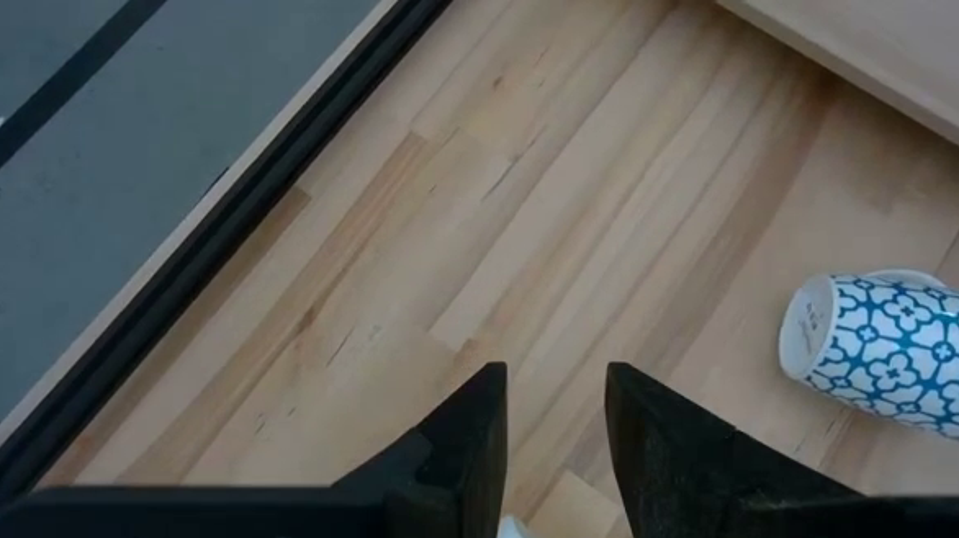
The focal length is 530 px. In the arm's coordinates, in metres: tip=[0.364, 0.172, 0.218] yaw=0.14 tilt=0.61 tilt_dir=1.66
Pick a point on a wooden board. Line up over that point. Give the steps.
Wooden board: pixel (936, 56)
Where the gripper would land: (523, 425)
Gap right in the image ≈ 0.264 m
Gap up in the image ≈ 0.227 m
Image right, in the arm's axes = (cos(yaw), sin(yaw)) = (cos(0.14), sin(0.14)) = (0.990, 0.140)
Image up, in the arm's axes = (-sin(yaw), cos(yaw)) = (-0.140, 0.990)
Move = gap right × image right + gap up × image up = 0.264 × (0.990, 0.140) + 0.227 × (-0.140, 0.990) = (0.230, 0.262) m
Goal = tip + move = (0.364, 0.172) + (0.230, 0.262) = (0.594, 0.434) m
Length of the move = √(0.230² + 0.262²) = 0.349 m
Lined up to begin with (within 0.02 m)? 0.349 ≥ 0.02, so no
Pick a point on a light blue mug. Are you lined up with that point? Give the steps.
Light blue mug: pixel (915, 349)
Where the gripper would land: (523, 425)
Gap right in the image ≈ 0.198 m
Gap up in the image ≈ 0.035 m
Image right, in the arm's axes = (cos(yaw), sin(yaw)) = (cos(0.14), sin(0.14)) = (0.990, 0.140)
Image up, in the arm's axes = (-sin(yaw), cos(yaw)) = (-0.140, 0.990)
Move = gap right × image right + gap up × image up = 0.198 × (0.990, 0.140) + 0.035 × (-0.140, 0.990) = (0.191, 0.062) m
Goal = tip + move = (0.364, 0.172) + (0.191, 0.062) = (0.555, 0.234) m
Length of the move = √(0.191² + 0.062²) = 0.201 m
Lined up (within 0.02 m)? 0.201 ≥ 0.02, so no
